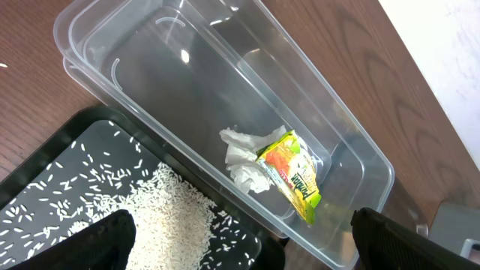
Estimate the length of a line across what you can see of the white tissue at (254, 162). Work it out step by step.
Actual size ≈ 6.5 cm
Endpoints: (253, 135), (256, 192)
Size in pixels = √((256 − 253)² + (192 − 135)²) = 57 px
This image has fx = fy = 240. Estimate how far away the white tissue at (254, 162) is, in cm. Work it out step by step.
Distance from the camera = focal length × actual size / size in pixels = 240 × 6.5 / 57 = 27.4 cm
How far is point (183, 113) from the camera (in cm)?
26.9
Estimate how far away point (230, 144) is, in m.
0.272
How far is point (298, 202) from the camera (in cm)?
30.2
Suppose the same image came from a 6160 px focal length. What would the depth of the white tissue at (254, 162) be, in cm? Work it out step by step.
Distance from the camera = focal length × actual size / size in pixels = 6160 × 6.5 / 57 = 702.5 cm
